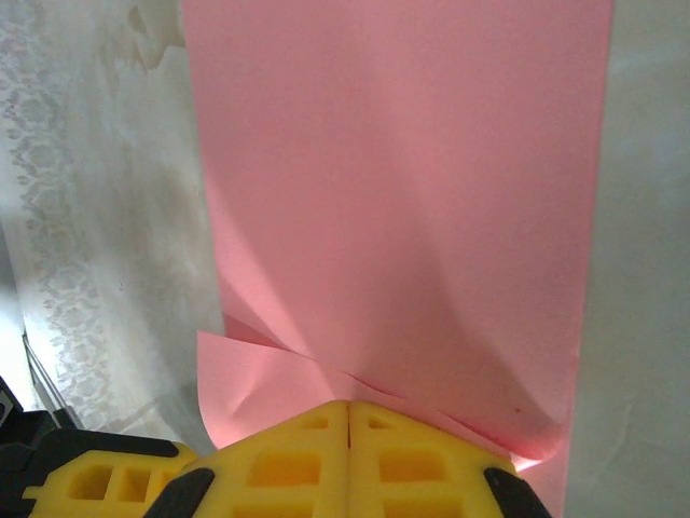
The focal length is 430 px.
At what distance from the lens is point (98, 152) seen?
189mm

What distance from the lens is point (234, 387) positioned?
5.12 inches

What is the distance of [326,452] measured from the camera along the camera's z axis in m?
0.069

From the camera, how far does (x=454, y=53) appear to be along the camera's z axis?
0.061m

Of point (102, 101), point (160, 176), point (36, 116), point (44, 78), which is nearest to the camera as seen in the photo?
point (160, 176)

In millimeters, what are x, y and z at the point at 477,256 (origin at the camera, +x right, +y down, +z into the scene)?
(20, -1, 65)

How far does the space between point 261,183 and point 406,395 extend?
0.193 ft

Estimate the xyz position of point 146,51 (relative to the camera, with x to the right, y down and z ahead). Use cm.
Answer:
(-6.4, -6.8, 13.4)

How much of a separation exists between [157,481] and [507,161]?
0.436 ft

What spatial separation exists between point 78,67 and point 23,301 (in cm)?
44.5

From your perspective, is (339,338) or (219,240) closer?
(339,338)

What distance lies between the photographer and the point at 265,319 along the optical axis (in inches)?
4.47

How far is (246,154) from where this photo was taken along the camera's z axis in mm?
105

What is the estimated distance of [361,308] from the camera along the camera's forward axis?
0.283 ft

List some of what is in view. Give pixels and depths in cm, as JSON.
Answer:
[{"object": "paper", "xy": [409, 194], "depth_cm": 7.2}]

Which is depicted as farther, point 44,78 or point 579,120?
point 44,78

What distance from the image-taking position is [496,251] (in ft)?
0.207

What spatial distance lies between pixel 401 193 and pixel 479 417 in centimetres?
4.0
